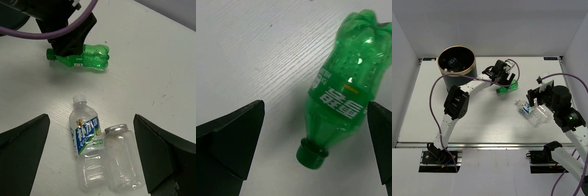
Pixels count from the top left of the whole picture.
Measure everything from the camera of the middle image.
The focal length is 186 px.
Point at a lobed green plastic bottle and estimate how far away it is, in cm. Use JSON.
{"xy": [355, 78], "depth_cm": 15.6}
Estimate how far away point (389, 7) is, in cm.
20.7
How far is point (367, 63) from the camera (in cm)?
15.7
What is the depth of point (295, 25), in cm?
20.8
